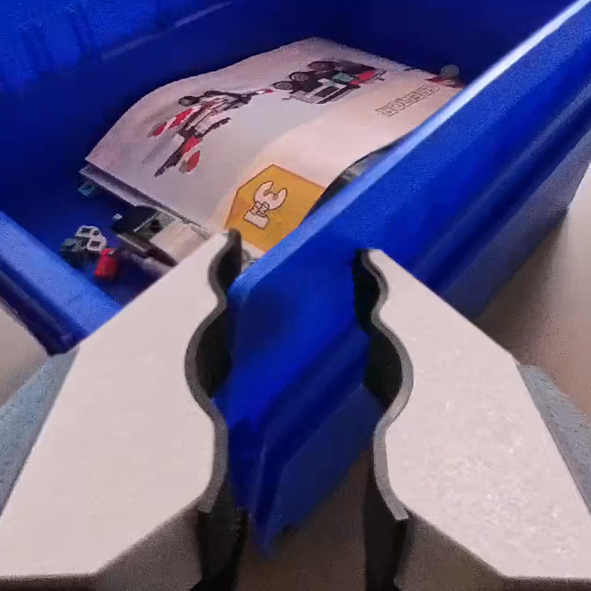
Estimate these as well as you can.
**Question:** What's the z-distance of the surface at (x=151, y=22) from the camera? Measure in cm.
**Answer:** Around 30.0 centimetres.

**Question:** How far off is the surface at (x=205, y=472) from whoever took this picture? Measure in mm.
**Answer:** About 75 millimetres from the camera.

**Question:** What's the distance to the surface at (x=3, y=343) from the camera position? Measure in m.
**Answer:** The depth is 0.340 metres.

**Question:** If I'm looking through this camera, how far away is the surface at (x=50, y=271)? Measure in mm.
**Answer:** Roughly 175 millimetres.

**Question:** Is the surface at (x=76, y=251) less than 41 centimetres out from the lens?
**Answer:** Yes

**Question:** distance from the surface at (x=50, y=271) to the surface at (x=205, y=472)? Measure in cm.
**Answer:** About 12.1 centimetres.

